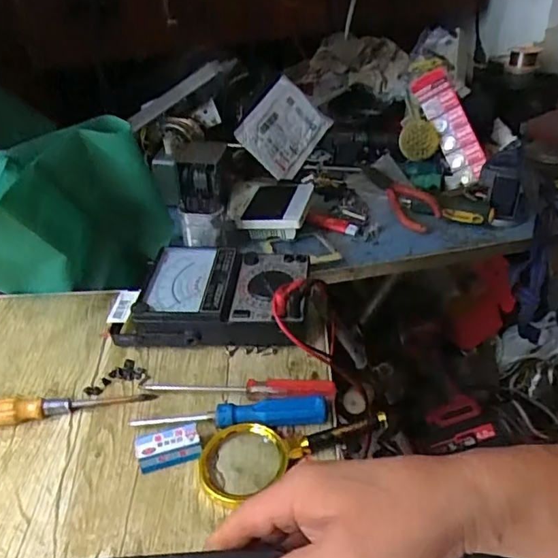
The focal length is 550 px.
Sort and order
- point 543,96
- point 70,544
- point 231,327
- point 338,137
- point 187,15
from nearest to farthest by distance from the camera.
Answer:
point 70,544 < point 231,327 < point 187,15 < point 338,137 < point 543,96

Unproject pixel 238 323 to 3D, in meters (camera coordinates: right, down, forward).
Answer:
(-0.038, 0.042, 0.516)

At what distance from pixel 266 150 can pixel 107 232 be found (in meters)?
0.270

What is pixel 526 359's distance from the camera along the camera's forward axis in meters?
0.977

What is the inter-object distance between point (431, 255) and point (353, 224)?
112 mm

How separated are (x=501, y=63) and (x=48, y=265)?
0.808 metres

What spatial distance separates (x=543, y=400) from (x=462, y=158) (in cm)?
43.4

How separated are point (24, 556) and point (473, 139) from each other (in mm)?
747

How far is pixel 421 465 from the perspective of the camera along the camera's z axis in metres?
0.293

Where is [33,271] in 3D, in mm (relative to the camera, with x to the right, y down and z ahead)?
(-259, -8, 582)

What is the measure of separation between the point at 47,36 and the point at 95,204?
384 millimetres

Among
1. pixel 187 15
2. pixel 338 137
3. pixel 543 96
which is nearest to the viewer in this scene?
pixel 187 15

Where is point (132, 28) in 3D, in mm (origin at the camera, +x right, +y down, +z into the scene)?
(-212, -363, 798)

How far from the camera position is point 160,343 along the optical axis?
53.2cm

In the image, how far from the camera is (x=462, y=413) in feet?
2.733

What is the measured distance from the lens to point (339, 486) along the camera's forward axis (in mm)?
290

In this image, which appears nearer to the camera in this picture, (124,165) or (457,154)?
(124,165)

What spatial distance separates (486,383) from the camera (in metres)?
0.950

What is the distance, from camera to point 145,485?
1.384 feet

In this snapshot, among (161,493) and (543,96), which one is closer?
(161,493)

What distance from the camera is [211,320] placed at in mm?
515

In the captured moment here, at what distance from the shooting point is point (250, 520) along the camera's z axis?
1.023ft
